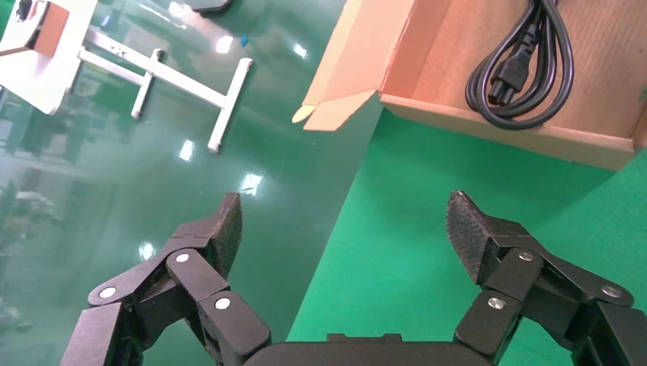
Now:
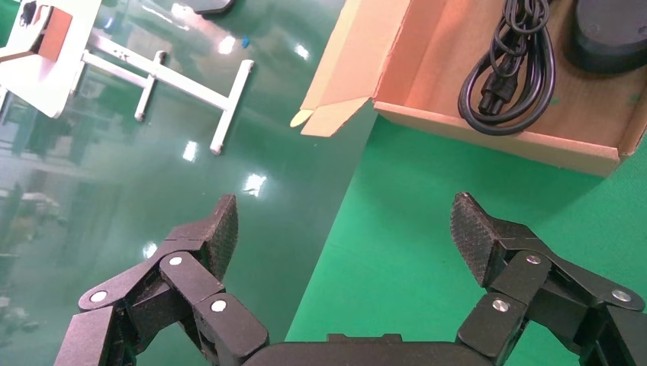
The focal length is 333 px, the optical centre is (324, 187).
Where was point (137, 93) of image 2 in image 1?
[134, 91]
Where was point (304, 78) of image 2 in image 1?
[301, 77]
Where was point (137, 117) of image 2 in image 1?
[134, 116]
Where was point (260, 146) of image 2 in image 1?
[258, 145]
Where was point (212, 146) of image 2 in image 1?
[210, 145]
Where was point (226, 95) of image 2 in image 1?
[225, 94]
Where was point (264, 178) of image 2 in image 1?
[262, 177]
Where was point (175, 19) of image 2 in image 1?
[172, 17]
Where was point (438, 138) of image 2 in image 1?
[444, 133]
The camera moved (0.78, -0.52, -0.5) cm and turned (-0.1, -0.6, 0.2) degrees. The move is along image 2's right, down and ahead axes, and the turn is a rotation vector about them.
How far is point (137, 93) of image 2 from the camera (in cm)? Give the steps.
Same point in image 1: (134, 91)
Lens distortion: small
Without the rotation = (134, 91) rotated by (0.1, 0.6, -0.2) degrees = (138, 92)
Disparity in x = 138 - 137 = 1 px, too small to triangulate
Depth by eye: about 219.6 cm
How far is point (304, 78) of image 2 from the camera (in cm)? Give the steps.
Same point in image 1: (301, 77)
Lens distortion: small
Without the rotation = (301, 77) rotated by (0.1, 0.6, -0.2) degrees = (304, 77)
Disparity in y = 77 - 78 = -1 px, too small to triangulate
Depth by eye: about 153.9 cm
